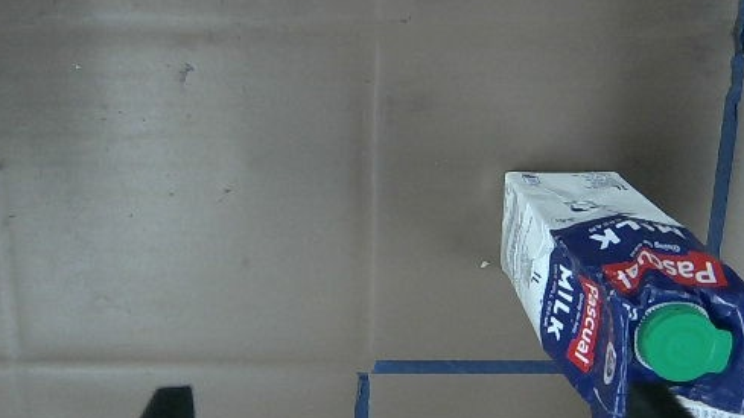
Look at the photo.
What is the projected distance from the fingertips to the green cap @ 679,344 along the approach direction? 12.2 centimetres
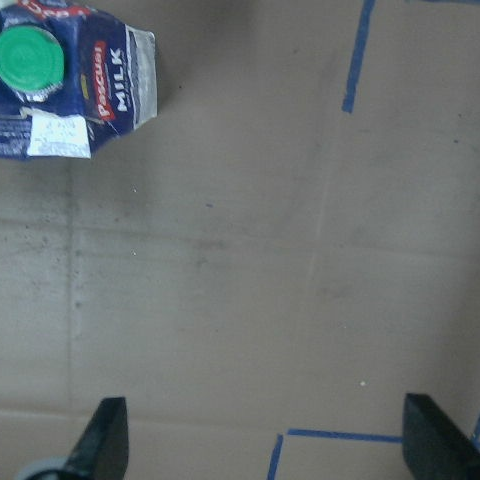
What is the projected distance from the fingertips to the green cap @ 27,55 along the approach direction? 7.6 centimetres
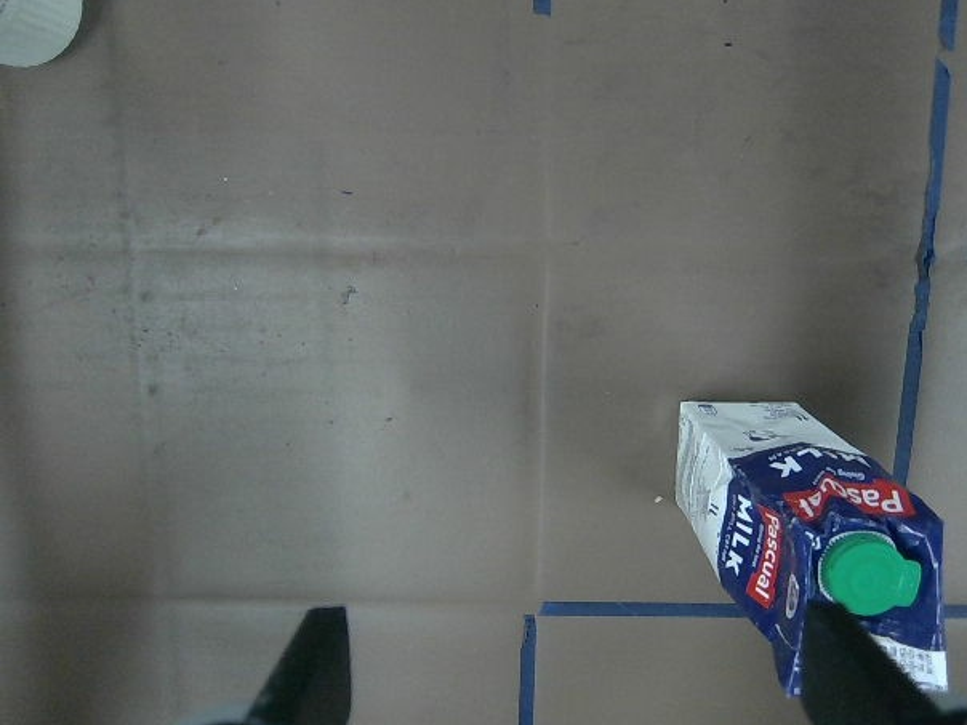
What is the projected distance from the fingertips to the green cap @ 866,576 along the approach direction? 12.1 centimetres
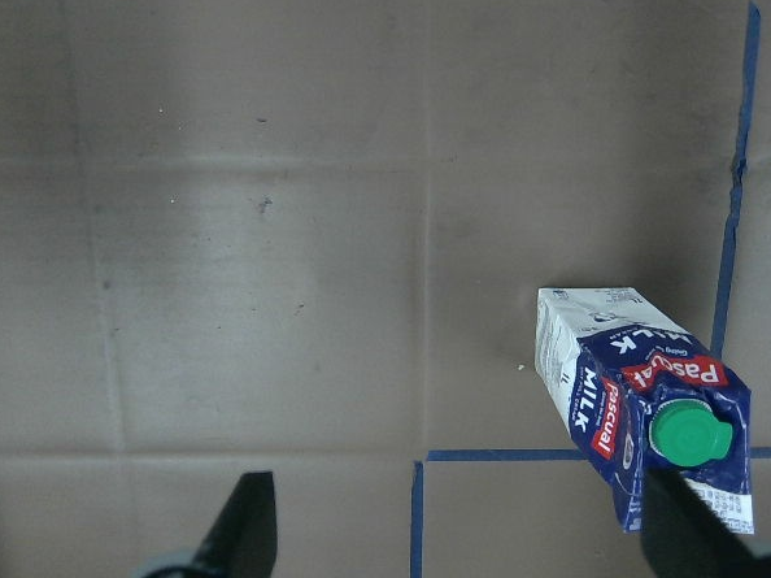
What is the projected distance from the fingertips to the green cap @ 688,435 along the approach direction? 12.2 centimetres
